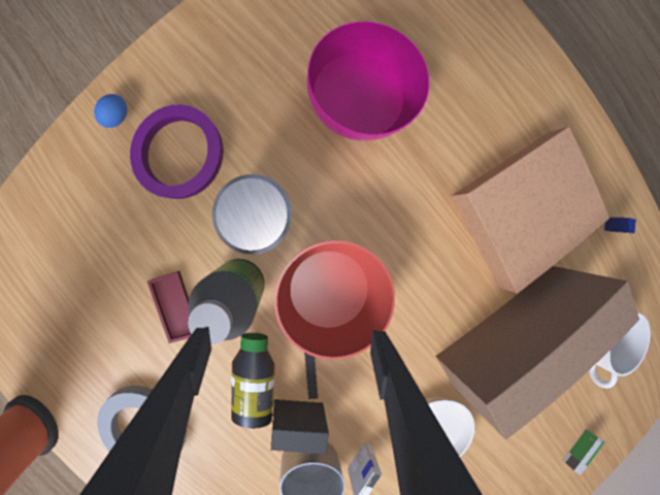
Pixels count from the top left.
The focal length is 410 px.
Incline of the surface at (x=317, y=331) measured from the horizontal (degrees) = 73
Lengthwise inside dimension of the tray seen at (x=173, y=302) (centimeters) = 6.8
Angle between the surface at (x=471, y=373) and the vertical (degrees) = 0
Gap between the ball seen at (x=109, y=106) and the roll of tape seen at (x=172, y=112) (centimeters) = 2.4
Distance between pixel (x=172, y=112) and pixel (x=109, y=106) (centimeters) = 7.3
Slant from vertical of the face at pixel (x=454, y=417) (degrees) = 90
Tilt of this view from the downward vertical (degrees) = 7
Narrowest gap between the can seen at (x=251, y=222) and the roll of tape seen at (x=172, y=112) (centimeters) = 3.3
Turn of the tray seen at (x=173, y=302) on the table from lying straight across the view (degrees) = 74
